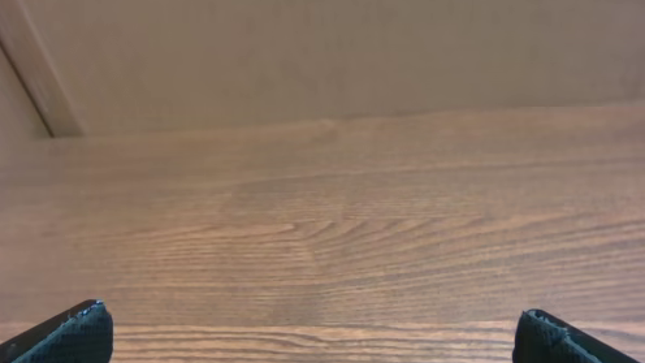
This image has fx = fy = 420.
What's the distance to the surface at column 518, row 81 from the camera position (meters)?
0.567 m

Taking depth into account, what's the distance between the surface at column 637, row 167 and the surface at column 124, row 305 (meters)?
0.501 m

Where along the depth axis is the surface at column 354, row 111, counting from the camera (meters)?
0.607 m

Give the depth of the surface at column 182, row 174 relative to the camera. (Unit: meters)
0.521 m

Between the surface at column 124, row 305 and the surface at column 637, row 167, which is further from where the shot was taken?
the surface at column 637, row 167

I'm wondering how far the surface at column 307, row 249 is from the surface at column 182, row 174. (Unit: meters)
0.227 m

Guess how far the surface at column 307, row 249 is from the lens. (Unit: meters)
0.376 m

